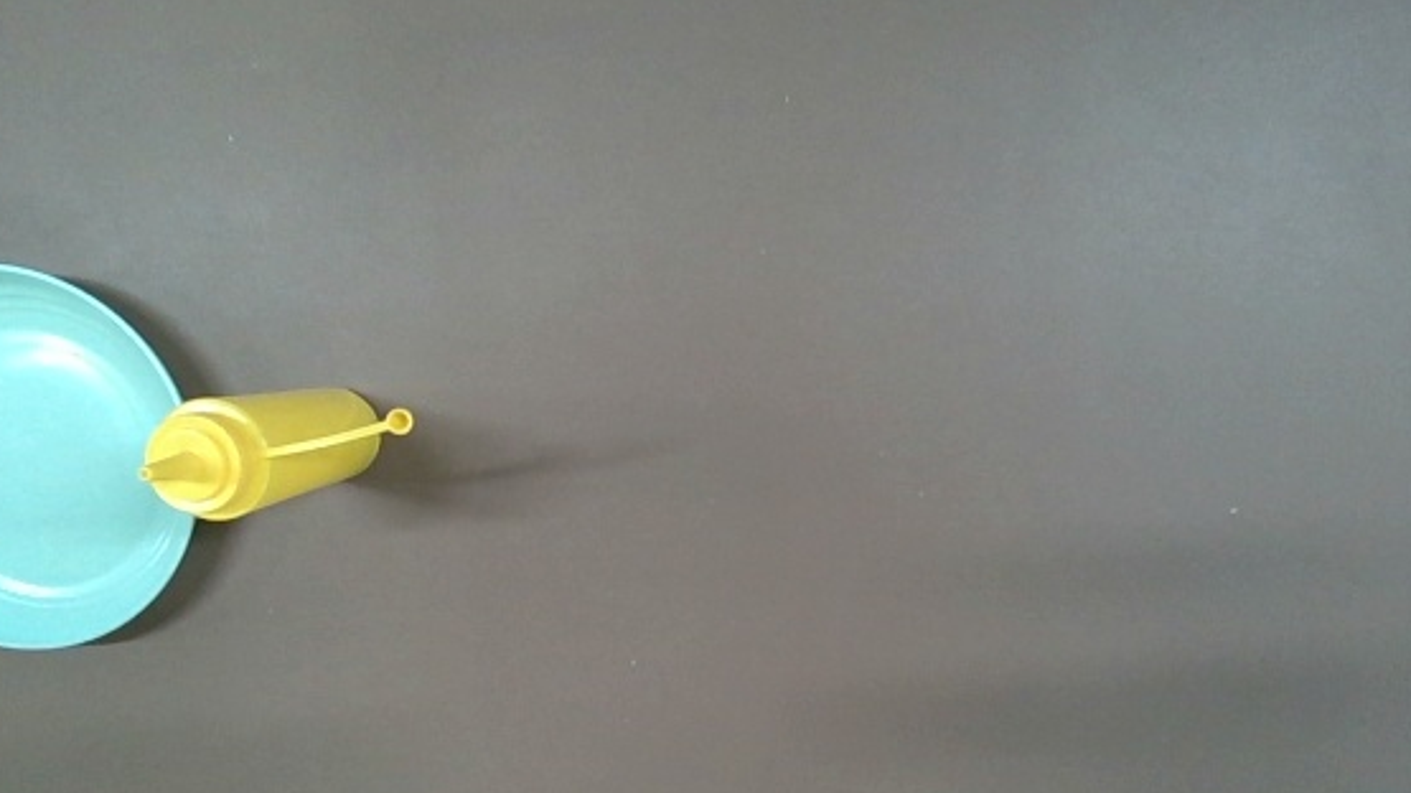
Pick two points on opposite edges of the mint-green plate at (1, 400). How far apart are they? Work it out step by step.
Real span ≈ 19.7 cm
Edges: (16, 268), (16, 646)
Span in the image = 646 - 268 = 378 px
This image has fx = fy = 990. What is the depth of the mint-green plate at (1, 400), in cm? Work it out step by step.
Distance from the camera = focal length × real span / span in the image = 990 × 19.7 / 378 = 51.6 cm
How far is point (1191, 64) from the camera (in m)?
0.465
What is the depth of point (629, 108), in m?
0.479
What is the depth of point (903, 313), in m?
0.492
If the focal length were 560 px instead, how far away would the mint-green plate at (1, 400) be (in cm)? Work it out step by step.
Distance from the camera = focal length × real span / span in the image = 560 × 19.7 / 378 = 29.2 cm
